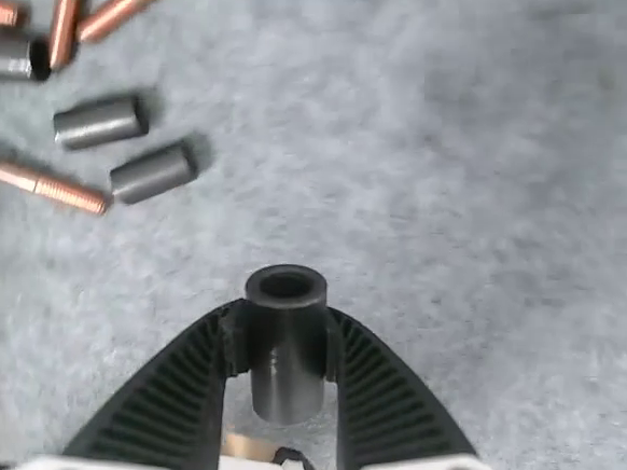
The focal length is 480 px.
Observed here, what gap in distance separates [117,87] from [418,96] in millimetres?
131

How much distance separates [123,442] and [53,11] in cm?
18.2

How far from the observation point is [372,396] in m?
0.10

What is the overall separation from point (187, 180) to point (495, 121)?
0.14 meters

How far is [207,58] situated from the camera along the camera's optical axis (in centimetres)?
20.8

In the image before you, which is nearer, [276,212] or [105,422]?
[105,422]

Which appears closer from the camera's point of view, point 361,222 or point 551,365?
point 361,222

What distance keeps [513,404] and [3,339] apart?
0.27m

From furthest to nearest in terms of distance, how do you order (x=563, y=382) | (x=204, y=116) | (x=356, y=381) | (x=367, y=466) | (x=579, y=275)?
(x=563, y=382)
(x=579, y=275)
(x=204, y=116)
(x=356, y=381)
(x=367, y=466)

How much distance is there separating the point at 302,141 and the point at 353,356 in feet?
0.43

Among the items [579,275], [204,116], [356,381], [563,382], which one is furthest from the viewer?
[563,382]

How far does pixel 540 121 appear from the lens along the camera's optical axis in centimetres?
22.0

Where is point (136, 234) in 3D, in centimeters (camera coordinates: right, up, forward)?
(-8.5, 0.0, 23.3)

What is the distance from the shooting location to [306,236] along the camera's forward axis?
0.24 meters

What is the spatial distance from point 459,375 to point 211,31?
0.21 m

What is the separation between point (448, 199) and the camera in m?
0.23

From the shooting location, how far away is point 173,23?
7.97 inches

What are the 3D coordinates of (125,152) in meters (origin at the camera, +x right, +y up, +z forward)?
(-0.085, 0.037, 0.220)

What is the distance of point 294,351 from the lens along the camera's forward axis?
11.9cm

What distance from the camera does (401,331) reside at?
0.25 meters

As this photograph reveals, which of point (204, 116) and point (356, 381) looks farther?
point (204, 116)

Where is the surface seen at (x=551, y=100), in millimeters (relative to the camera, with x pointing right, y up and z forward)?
(105, 59, 217)

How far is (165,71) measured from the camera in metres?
0.21
